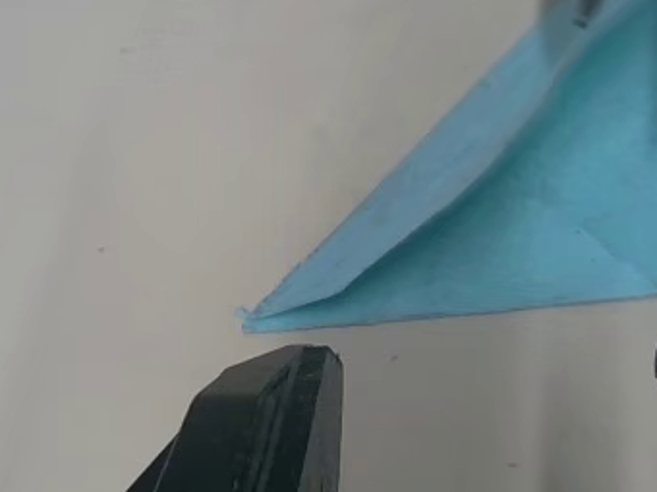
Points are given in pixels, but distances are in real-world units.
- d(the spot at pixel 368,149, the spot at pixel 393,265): 3 centimetres
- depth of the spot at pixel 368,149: 19 centimetres
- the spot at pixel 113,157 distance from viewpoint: 21 centimetres
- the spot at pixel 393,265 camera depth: 18 centimetres
